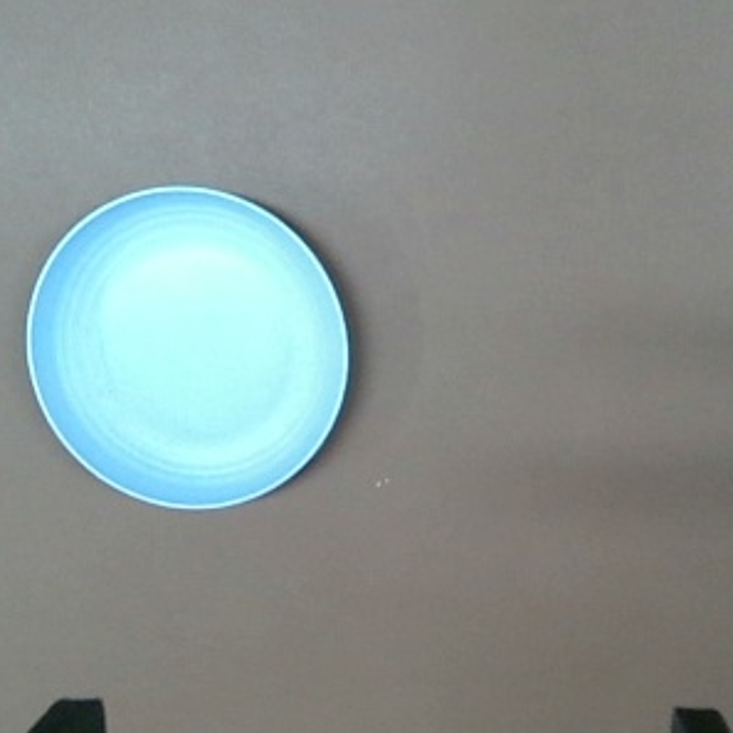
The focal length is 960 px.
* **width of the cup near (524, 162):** Not in the image
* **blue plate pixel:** (188, 349)
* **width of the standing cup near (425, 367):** Standing cup not visible
